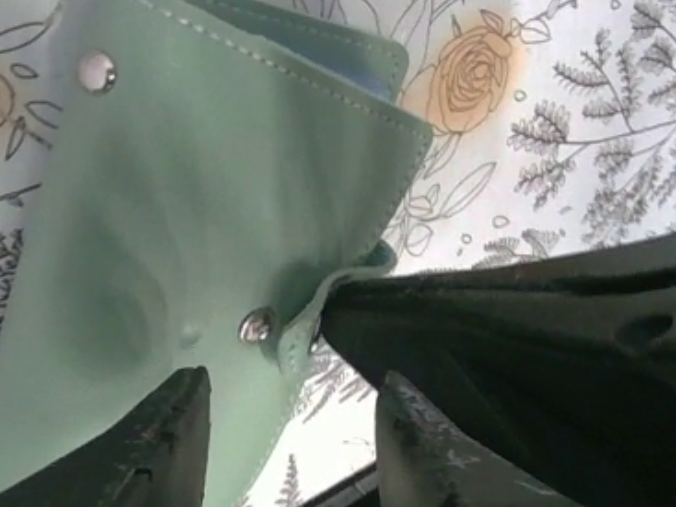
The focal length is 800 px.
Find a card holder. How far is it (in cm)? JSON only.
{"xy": [238, 153], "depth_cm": 14.3}
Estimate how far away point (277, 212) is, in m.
0.153
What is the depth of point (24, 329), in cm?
14.5
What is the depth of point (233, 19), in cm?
14.3
